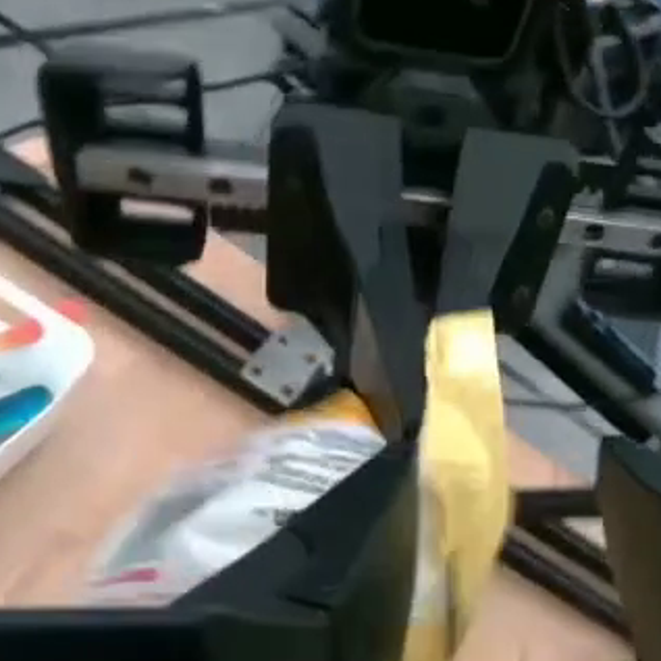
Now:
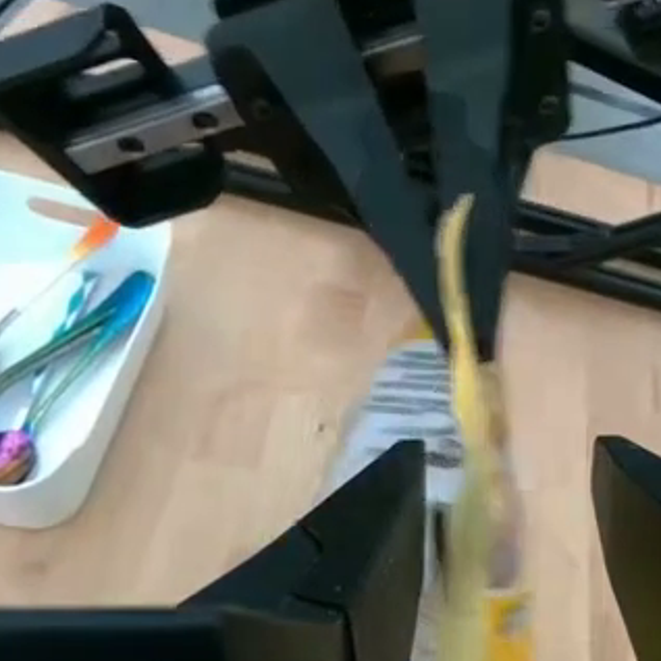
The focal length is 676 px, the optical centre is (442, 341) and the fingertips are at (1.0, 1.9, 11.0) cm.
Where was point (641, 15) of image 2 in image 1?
[596, 271]
